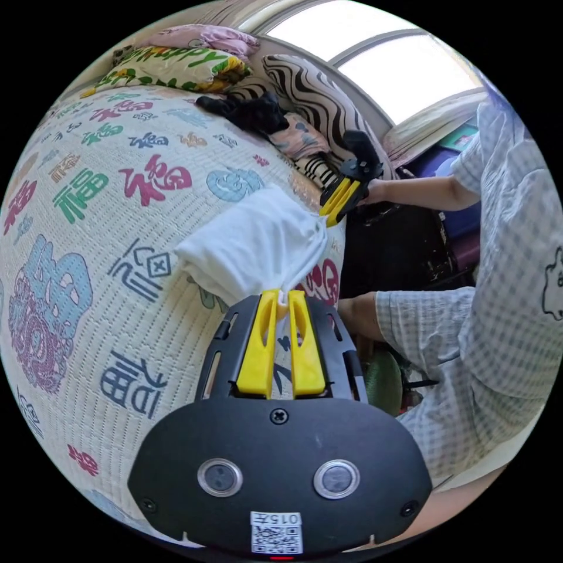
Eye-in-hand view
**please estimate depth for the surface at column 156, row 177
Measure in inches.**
Depth: 7.7 inches.

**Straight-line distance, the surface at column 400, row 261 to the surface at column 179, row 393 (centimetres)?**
Estimated: 107.5 centimetres.

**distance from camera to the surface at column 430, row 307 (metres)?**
About 0.341 metres.

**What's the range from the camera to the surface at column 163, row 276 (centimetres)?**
18.1 centimetres or so.

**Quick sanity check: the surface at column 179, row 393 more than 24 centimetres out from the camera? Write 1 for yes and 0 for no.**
0

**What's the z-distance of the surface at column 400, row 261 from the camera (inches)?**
32.1 inches.

